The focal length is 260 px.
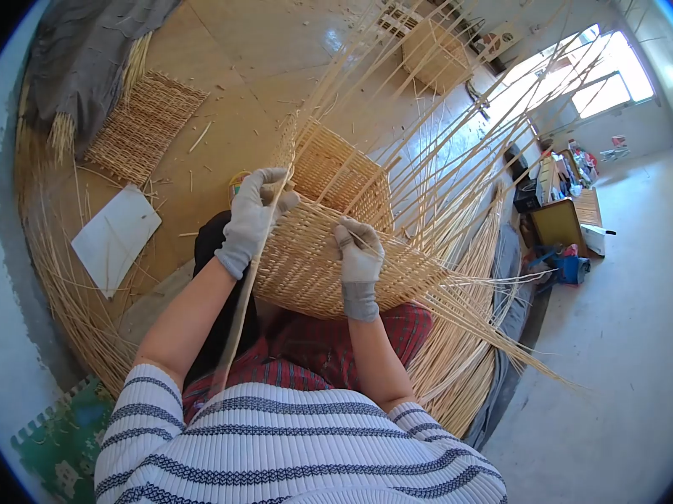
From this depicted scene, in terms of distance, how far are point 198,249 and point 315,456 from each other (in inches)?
15.60

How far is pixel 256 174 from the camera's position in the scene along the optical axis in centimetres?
38.0

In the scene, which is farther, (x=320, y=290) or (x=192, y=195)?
(x=192, y=195)

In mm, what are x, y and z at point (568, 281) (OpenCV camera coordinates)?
(1991, 255, 1553)

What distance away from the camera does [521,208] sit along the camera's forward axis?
6.160ft

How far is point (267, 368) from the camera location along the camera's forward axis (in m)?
0.451

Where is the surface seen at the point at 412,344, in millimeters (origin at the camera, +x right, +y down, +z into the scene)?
(181, 223, 573)

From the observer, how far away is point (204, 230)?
446mm

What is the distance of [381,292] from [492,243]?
119.7cm

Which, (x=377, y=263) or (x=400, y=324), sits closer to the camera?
(x=377, y=263)

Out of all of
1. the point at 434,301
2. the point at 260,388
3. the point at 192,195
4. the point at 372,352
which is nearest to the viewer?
the point at 260,388

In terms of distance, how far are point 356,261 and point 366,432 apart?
0.838 feet

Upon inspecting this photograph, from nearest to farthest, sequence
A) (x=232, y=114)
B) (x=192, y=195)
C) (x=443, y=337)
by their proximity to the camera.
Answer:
(x=192, y=195)
(x=232, y=114)
(x=443, y=337)

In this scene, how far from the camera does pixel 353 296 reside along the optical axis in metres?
0.414

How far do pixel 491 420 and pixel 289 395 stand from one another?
1.587m

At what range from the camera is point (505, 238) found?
1639 mm

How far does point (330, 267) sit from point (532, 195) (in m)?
2.098

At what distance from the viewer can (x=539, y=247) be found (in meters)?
1.905

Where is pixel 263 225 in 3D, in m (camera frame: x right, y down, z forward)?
(-0.106, -0.039, 0.368)

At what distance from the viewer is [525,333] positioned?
1604 millimetres

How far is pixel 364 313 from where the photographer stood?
0.408 m

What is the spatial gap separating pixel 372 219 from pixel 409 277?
1.138 feet
